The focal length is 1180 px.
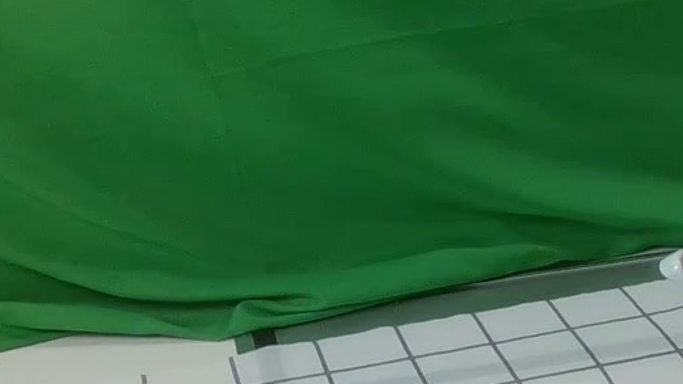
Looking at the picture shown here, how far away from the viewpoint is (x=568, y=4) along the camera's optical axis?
690mm

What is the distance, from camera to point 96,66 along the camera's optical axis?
65.1cm

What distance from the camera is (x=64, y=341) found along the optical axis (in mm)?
685

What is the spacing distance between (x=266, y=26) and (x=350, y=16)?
47 millimetres

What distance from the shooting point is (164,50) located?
2.150 feet

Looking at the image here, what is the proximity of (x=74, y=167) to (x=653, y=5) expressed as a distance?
13.76 inches

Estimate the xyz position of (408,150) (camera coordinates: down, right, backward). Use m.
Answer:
(-0.025, 0.040, -0.698)

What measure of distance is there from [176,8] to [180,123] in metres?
0.06

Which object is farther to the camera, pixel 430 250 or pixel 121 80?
pixel 430 250

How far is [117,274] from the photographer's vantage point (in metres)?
0.69

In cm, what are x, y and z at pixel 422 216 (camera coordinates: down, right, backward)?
(1.5, 4.9, -71.5)

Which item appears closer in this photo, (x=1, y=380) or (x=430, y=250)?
(x=1, y=380)

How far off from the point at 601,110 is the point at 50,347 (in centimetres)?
35.2

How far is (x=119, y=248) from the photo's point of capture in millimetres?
687

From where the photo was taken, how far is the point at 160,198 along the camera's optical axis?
26.84 inches

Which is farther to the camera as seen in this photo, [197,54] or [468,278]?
[468,278]

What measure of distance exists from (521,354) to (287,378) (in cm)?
12.9

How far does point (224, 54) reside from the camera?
0.66m

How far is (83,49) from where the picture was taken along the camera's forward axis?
2.124 feet

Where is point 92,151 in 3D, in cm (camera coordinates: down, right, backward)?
(-2.2, -13.7, -66.7)

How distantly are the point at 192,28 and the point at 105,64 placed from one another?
50mm
